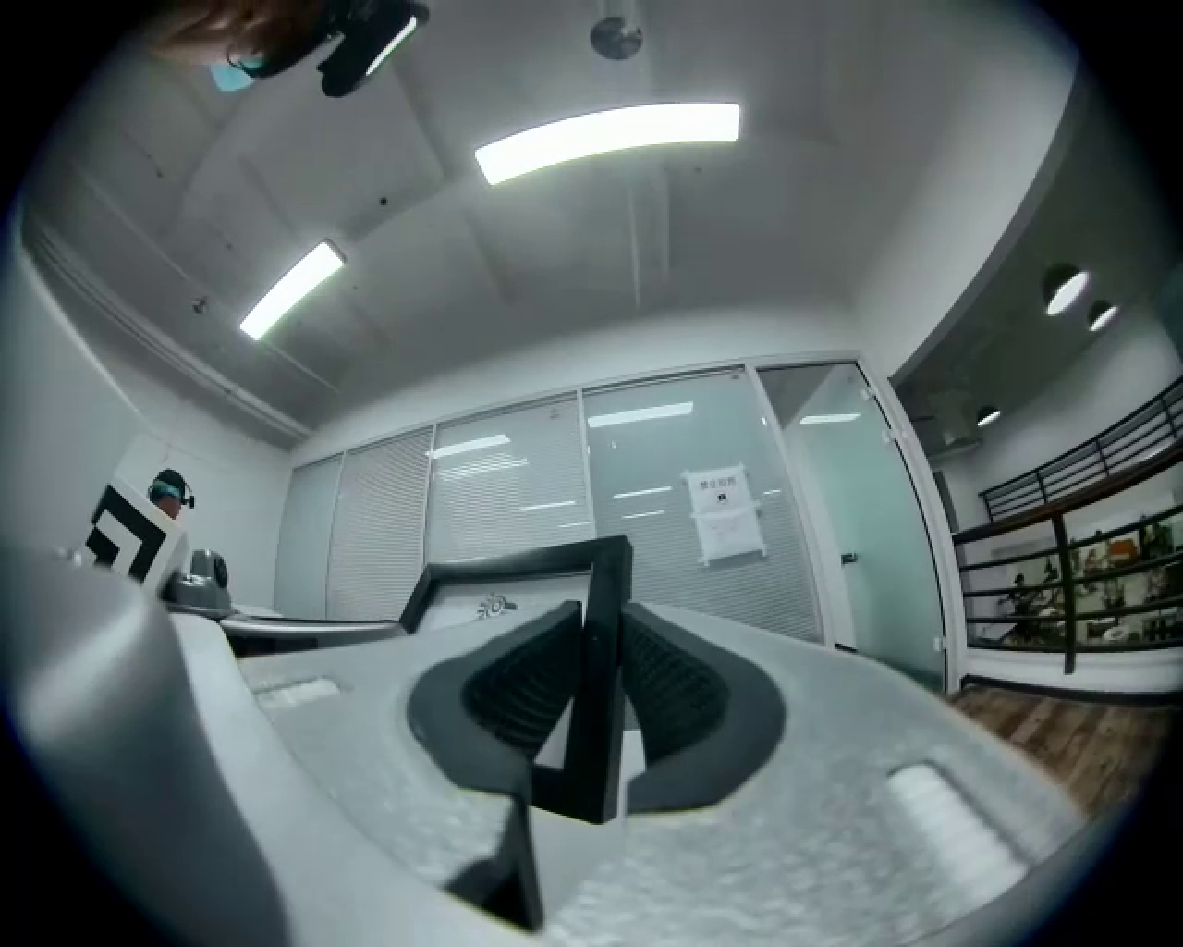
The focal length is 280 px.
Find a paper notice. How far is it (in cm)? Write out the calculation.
Location: (725, 516)
Endpoints: (717, 468), (732, 556)
Size in pixels = sqrt((732 - 717)**2 + (556 - 468)**2) = 89 px
Actual size ~ 48.6 cm
Depth = focal length * actual size / size in pixels = 280 * 48.6 / 89 = 152.9 cm
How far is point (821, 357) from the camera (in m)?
1.699
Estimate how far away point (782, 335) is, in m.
1.816
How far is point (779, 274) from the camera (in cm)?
204.7
